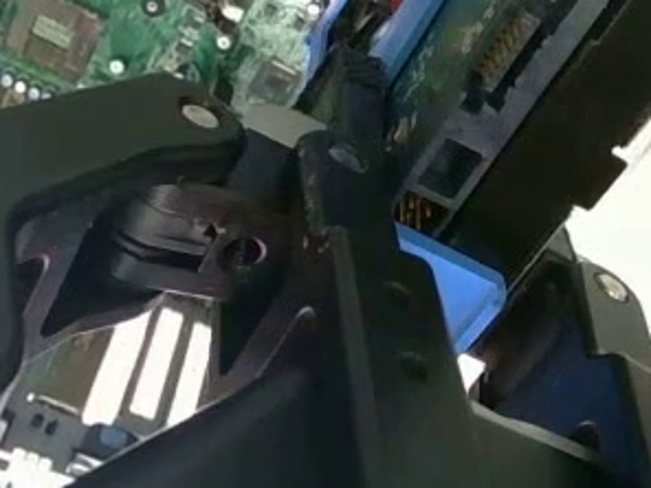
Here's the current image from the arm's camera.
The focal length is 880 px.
farther one between the spot at (592, 234) and the spot at (517, 117): The spot at (592, 234).
farther one between the spot at (205, 212) and the spot at (232, 97): The spot at (232, 97).
the spot at (295, 256) depth: 0.102 m.
the spot at (174, 95) depth from viewpoint: 0.109 m.
dist the spot at (174, 95) to the spot at (592, 234): 0.445 m.
camera depth of the spot at (282, 319): 0.100 m.
direct distance the spot at (205, 212)–the spot at (232, 97): 0.356 m.
Euclidean the spot at (295, 256)–the spot at (517, 117): 0.036 m.
